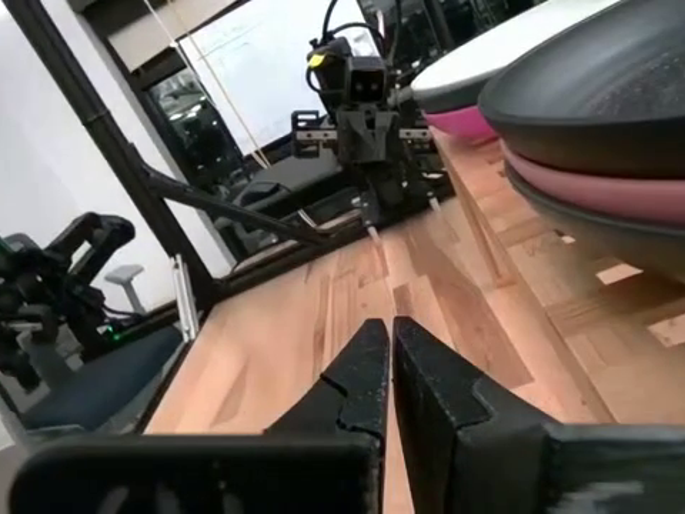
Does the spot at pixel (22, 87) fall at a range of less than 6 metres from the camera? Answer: Yes
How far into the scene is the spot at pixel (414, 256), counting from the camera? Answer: 0.62 metres
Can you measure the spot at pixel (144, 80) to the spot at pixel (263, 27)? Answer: 1.15 metres
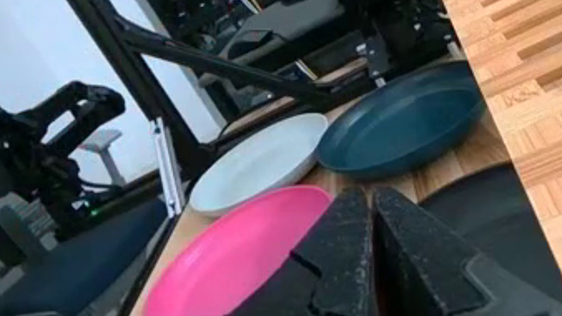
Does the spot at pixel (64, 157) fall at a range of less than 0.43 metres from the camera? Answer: No
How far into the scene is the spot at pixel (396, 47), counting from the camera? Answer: 0.74 metres
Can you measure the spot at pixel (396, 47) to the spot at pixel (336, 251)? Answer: 0.70 metres
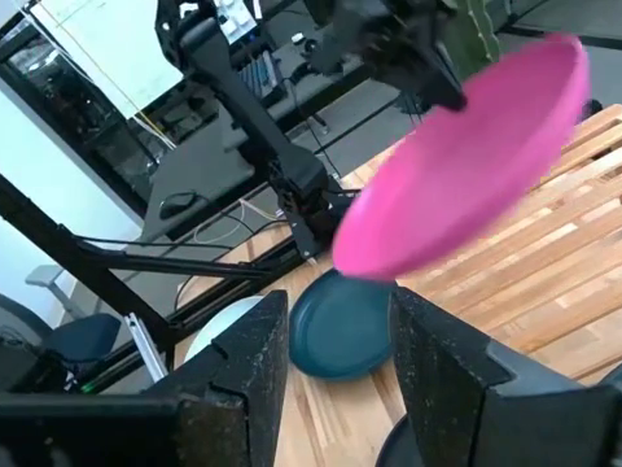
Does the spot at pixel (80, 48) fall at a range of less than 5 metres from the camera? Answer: Yes
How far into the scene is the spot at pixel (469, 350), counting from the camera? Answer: 0.07 metres
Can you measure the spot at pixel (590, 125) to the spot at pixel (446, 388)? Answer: 0.42 metres
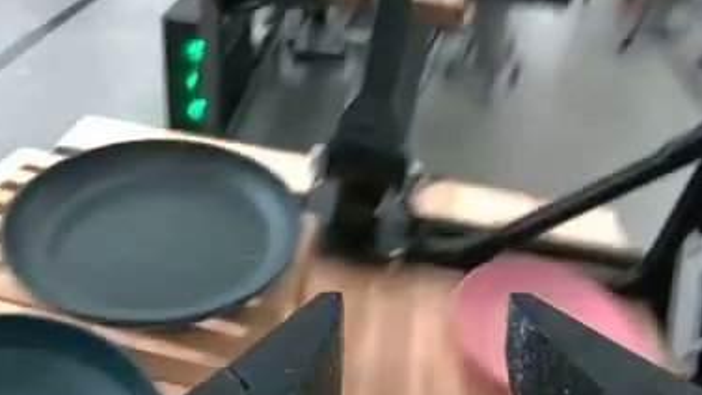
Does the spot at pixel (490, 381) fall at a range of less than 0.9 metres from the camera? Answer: Yes
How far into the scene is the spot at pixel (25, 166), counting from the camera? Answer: 0.49 metres
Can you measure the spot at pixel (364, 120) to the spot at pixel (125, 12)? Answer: 3.30 metres
